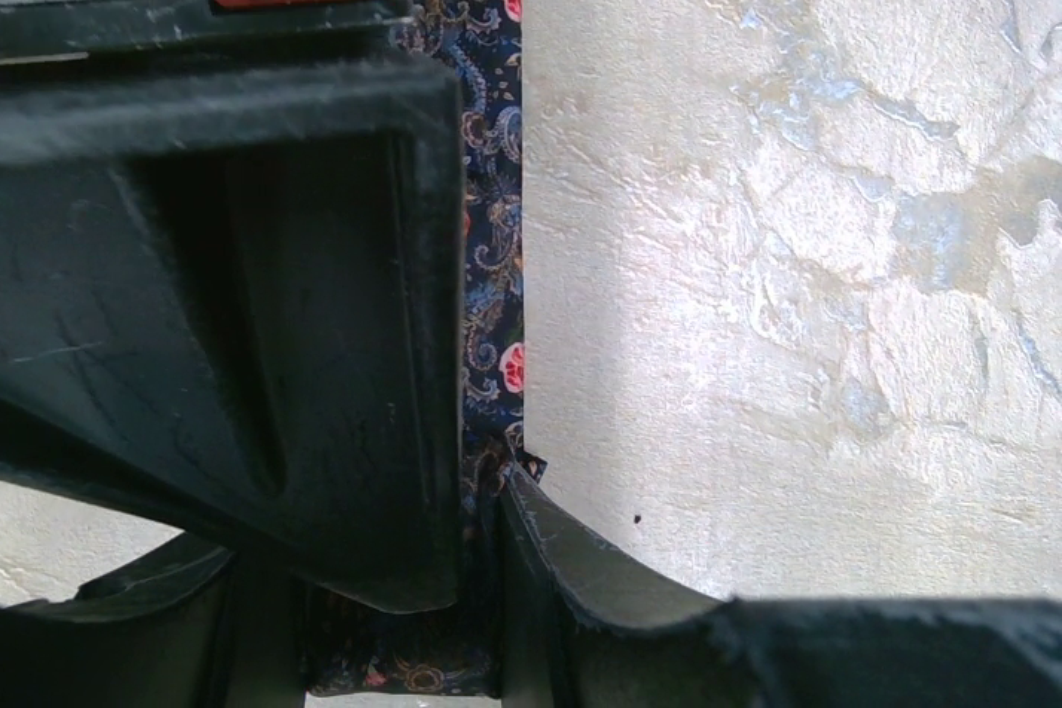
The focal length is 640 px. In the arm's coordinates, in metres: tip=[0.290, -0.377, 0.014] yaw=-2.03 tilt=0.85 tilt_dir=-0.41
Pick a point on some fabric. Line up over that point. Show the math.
Fabric: pixel (377, 652)
Spot straight below the gripper: (411, 452)
Error right in the image ≈ -0.002 m
Error up in the image ≈ -0.029 m
Image right, in the arm's axes = (cos(yaw), sin(yaw)) = (cos(-2.03), sin(-2.03)) = (-0.443, -0.896)
Image up, in the arm's axes = (-sin(yaw), cos(yaw)) = (0.896, -0.443)
Move = error right · image right + error up · image up = -0.002 · (-0.443, -0.896) + (-0.029) · (0.896, -0.443) = (-0.025, 0.015) m
Target = tip + move = (0.290, -0.377) + (-0.025, 0.015) = (0.265, -0.362) m
Length of the move = √((-0.025)² + 0.015²) = 0.029 m
Lined up already (within 0.02 m)? 0.029 ≥ 0.02, so no
